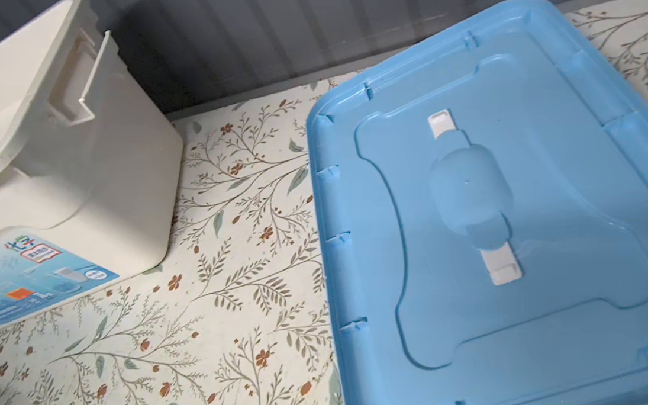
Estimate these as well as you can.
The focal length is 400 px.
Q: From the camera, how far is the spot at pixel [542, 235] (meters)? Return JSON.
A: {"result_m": 0.256}
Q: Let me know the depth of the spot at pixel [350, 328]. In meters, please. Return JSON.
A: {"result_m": 0.281}
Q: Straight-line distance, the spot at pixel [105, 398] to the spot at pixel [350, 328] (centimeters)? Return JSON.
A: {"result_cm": 24.3}
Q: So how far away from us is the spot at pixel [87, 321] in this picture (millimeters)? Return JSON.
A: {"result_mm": 429}
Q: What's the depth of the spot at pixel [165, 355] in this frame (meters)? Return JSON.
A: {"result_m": 0.356}
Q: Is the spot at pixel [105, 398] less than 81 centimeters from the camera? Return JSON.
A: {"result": true}
